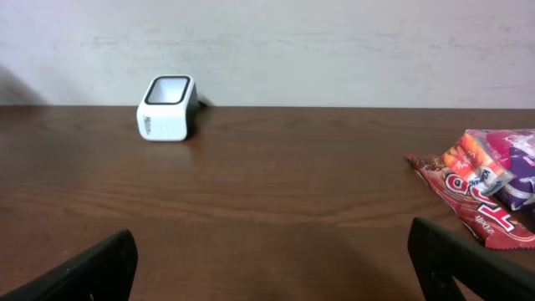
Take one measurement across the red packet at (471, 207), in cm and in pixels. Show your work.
Actual size ≈ 17.5 cm
Edges: (408, 154), (519, 248)
Apparent size = √((519 - 408)² + (248 - 154)²) = 145 px
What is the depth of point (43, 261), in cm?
28.2
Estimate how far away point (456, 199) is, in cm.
32.8
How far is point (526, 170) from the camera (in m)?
0.312
